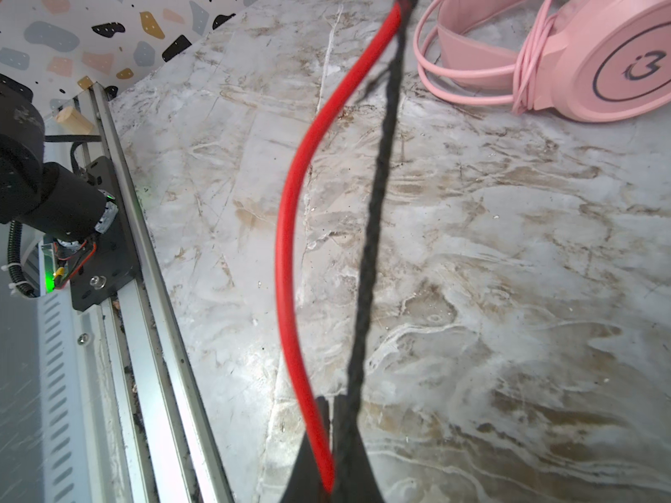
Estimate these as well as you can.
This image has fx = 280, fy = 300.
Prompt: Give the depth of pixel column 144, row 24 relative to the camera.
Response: about 47 cm

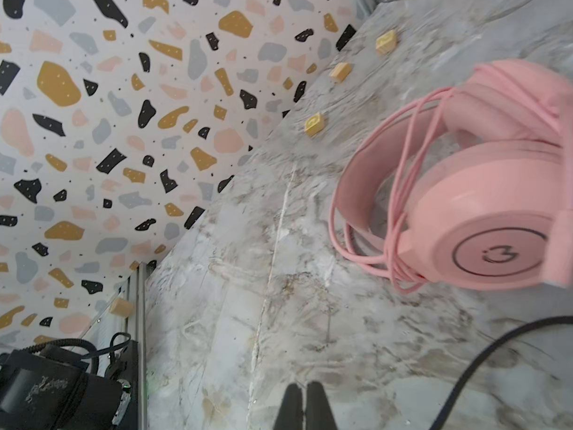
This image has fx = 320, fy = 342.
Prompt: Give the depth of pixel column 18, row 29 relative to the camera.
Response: about 52 cm

